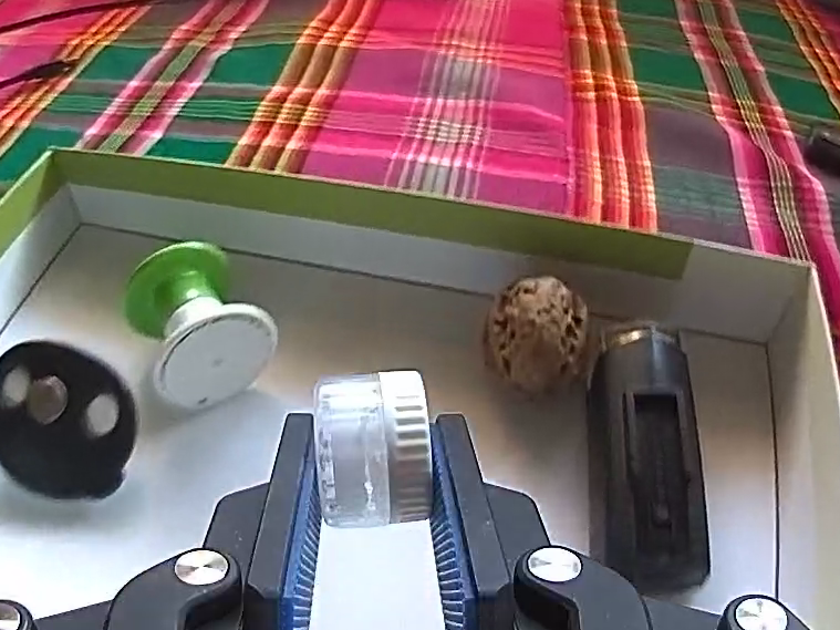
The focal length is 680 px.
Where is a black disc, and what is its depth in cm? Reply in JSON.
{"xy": [56, 419], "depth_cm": 15.4}
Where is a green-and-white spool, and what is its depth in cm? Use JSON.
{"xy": [200, 319], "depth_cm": 15.7}
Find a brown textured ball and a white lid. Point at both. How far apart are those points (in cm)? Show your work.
Brown textured ball: pixel (538, 336), depth ≈ 15.8 cm
White lid: pixel (411, 446), depth ≈ 10.5 cm
Gap across the image ≈ 3.6 cm
Depth gap = 15.8 − 10.5 = 5.3 cm
Distance = √(gap across the image² + depth gap²) = √(3.6² + 5.3²) = 6.4 cm
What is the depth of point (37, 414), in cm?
15.2
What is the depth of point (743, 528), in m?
0.143
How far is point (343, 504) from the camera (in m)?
0.107
